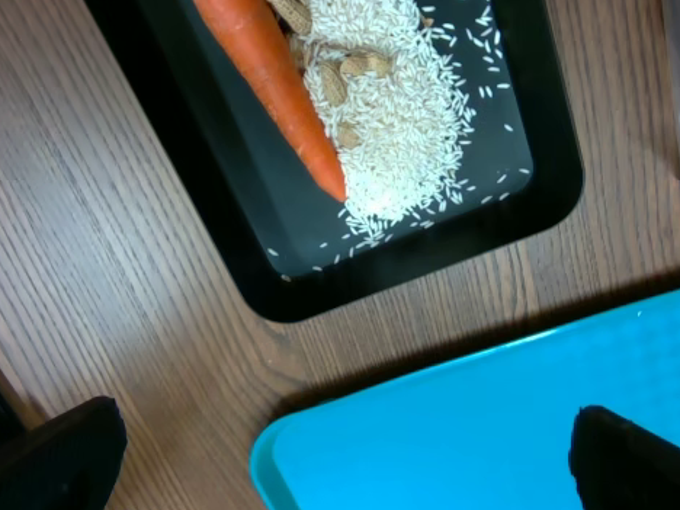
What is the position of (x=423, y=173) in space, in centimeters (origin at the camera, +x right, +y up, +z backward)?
(4.7, 4.6, -26.5)

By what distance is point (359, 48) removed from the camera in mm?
238

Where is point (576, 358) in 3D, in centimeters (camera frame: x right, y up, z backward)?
(15.8, -6.9, -31.1)

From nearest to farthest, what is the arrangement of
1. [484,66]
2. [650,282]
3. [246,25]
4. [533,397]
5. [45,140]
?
[246,25] < [484,66] < [45,140] < [650,282] < [533,397]

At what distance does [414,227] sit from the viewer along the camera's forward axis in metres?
0.28

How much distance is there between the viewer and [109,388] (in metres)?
0.33

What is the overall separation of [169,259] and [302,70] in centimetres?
14.1

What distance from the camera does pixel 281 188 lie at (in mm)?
274

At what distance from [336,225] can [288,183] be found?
0.122ft

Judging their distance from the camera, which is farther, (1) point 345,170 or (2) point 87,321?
(2) point 87,321

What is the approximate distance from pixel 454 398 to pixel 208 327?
0.568 feet

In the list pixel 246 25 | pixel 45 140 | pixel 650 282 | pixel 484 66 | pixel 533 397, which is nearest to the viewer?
pixel 246 25

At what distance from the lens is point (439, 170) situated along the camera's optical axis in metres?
0.27

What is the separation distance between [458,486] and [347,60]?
305mm

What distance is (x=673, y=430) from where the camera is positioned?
1.087 ft

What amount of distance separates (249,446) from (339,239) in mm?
174

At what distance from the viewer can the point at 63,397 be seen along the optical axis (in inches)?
13.02

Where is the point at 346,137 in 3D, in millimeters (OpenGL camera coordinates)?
(4, 62, -249)

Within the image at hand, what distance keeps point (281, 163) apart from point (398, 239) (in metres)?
0.08

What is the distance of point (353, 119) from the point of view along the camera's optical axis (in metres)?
0.25

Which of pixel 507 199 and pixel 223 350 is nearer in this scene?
pixel 507 199

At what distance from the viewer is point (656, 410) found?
1.066 feet

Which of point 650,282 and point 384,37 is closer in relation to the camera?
point 384,37
